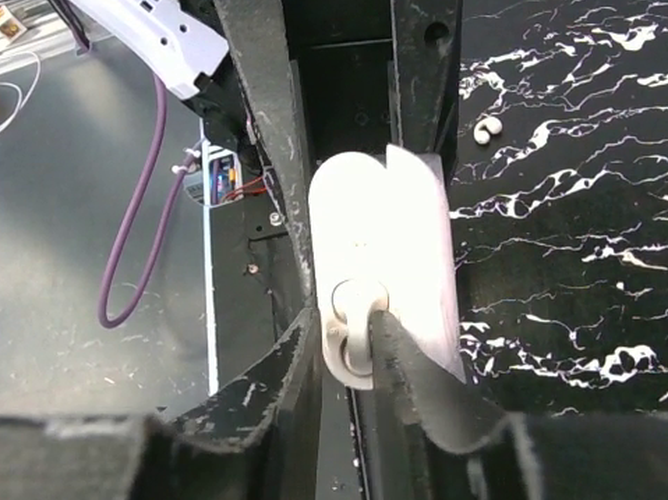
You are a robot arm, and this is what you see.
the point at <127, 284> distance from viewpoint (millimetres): 576
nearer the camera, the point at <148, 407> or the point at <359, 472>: point at <359, 472>
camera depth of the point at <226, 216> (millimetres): 570
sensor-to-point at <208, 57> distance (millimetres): 430
